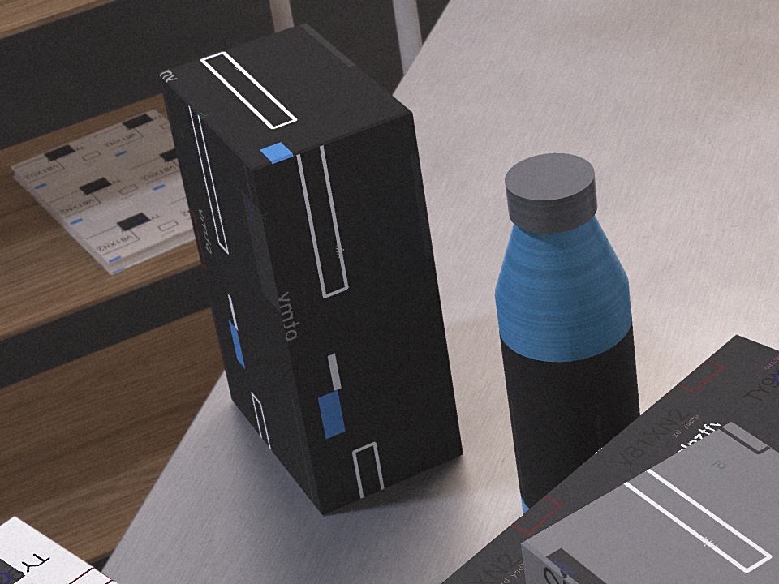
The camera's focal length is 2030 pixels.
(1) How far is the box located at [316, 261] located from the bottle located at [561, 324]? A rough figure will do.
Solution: ~4 inches
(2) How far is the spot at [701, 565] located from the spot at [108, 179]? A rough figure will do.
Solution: ~58 inches
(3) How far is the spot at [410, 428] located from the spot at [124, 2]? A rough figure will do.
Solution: ~84 inches
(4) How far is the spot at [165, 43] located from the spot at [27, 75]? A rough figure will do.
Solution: ~7 inches
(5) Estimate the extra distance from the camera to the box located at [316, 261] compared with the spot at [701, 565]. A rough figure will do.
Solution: ~12 inches
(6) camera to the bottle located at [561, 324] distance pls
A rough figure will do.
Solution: ~27 inches
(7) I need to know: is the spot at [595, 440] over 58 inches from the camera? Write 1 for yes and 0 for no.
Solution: 0
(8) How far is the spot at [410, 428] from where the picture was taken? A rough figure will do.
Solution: ~31 inches
